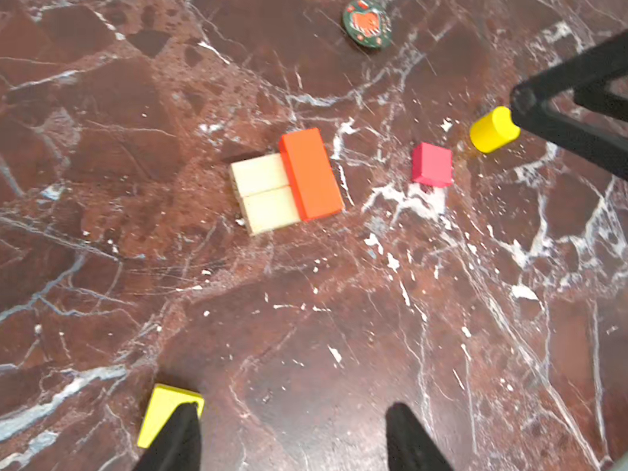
best vertical move in the frame to get closer to the green round badge: up
With the magenta cube at pixel column 429, row 159 and the yellow cylinder compared, the object at the smaller distance from the fingertips is the magenta cube.
Since the green round badge won't move, the yellow cylinder must go to the left in the image to meet it.
